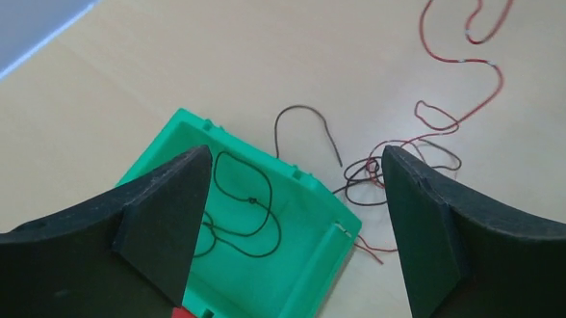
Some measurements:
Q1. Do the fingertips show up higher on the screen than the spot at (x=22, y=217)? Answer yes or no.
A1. Yes.

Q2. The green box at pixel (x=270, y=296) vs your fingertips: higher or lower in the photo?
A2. Lower.

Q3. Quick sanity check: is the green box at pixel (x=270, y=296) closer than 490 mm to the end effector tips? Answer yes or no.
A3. Yes.

